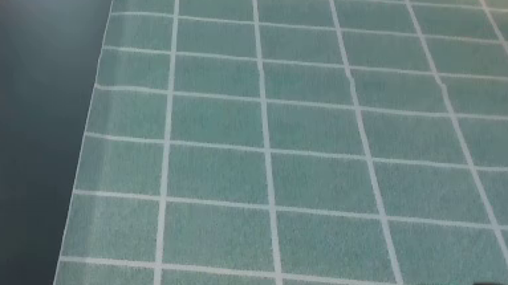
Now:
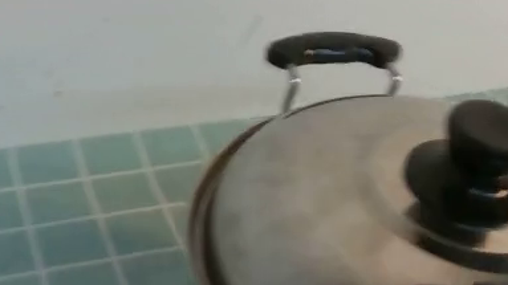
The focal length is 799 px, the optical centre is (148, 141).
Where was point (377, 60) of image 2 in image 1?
out of view
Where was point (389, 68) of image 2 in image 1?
out of view
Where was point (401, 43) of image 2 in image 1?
out of view
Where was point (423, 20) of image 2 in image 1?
out of view
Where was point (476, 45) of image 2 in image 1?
out of view
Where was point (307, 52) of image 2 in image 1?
out of view
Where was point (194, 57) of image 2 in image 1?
out of view
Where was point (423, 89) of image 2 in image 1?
out of view
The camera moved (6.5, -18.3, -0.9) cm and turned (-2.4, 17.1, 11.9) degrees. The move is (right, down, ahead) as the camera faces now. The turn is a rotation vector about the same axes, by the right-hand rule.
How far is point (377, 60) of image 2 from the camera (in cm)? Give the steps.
Match in image 1: out of view, so can't triangulate
Depth ≈ 46.3 cm
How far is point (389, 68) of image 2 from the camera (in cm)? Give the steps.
Match in image 1: out of view, so can't triangulate
Depth ≈ 47.2 cm
